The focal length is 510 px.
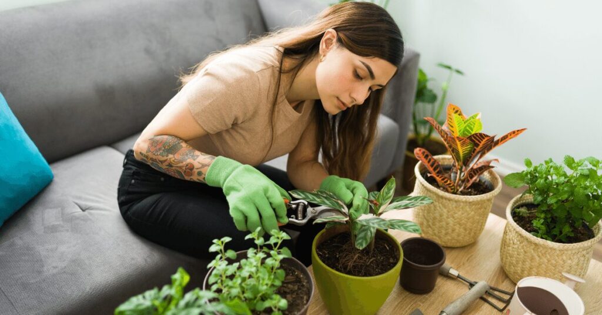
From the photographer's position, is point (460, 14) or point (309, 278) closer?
point (309, 278)

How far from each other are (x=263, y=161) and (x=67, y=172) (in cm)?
65

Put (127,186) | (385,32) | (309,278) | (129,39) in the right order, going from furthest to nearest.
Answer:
(129,39) → (127,186) → (385,32) → (309,278)

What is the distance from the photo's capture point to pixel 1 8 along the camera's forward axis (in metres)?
1.75

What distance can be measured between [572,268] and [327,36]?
2.30ft

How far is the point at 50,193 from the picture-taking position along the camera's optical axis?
1455mm

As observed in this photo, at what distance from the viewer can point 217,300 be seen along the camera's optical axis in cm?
77

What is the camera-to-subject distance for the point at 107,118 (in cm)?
171

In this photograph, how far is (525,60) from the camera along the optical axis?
2250 mm

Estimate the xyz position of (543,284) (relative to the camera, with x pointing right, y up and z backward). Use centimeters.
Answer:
(44, -23, -93)

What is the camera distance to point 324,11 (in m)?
1.22

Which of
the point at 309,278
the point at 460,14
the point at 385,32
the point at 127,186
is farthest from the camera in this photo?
the point at 460,14

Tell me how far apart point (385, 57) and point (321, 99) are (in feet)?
0.59

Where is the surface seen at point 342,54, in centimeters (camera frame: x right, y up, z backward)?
(9, 23, -111)

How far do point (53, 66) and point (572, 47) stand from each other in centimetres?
198

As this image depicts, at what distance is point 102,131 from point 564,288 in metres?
1.45

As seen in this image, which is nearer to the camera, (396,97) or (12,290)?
(12,290)

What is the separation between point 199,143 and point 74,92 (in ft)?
1.86

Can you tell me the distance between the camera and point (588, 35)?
2.04 m

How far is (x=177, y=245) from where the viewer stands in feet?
4.14

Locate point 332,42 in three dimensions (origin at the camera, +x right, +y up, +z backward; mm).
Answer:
(71, 259, -1137)

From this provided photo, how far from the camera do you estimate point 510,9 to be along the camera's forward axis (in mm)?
2219

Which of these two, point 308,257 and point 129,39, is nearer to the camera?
point 308,257
